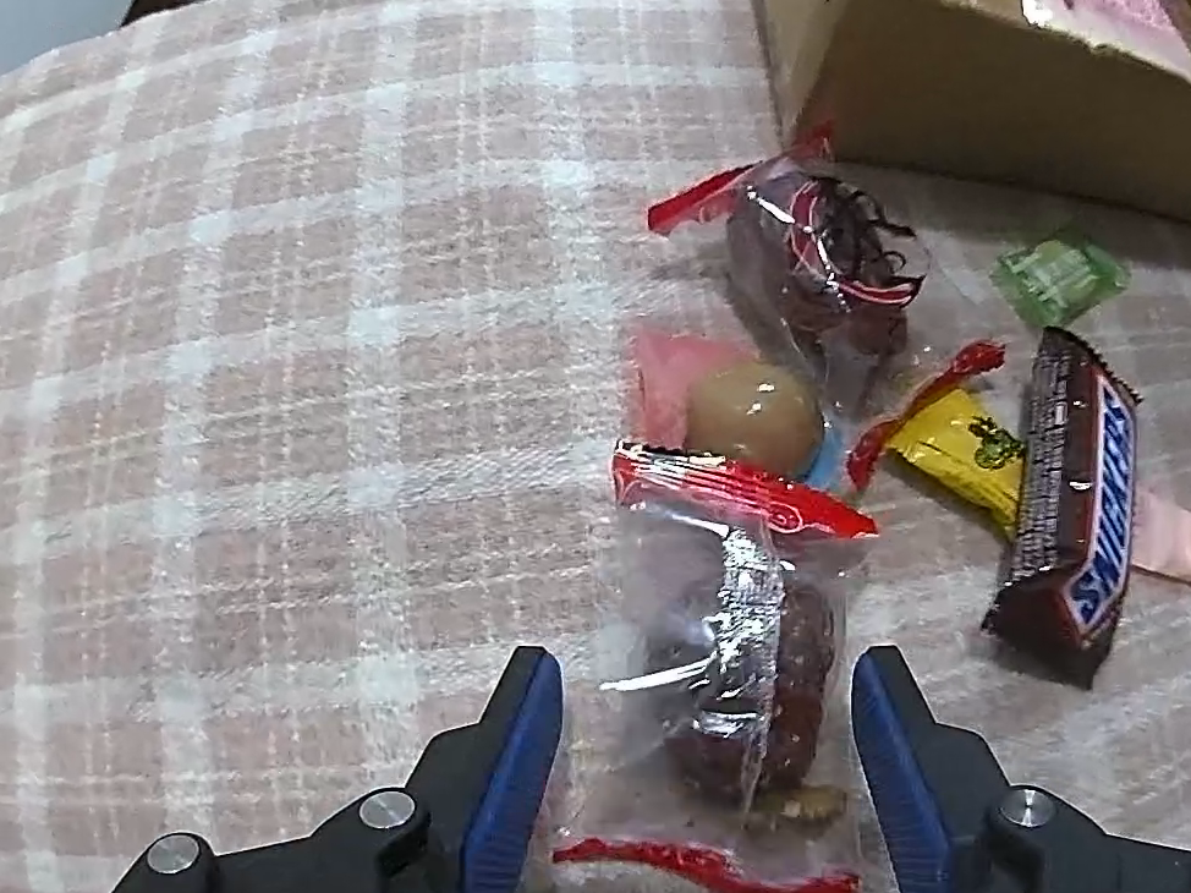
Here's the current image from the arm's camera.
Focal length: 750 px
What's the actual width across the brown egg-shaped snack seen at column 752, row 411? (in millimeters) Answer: approx. 28 mm
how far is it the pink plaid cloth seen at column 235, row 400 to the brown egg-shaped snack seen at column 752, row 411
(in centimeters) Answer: approx. 11.6 cm
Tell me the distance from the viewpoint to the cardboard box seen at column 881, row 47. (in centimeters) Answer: approx. 15.1 cm
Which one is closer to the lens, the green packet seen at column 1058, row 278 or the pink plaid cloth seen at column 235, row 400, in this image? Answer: the pink plaid cloth
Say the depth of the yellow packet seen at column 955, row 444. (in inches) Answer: approx. 6.4 in
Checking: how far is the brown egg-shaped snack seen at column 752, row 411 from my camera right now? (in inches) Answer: approx. 5.9 in
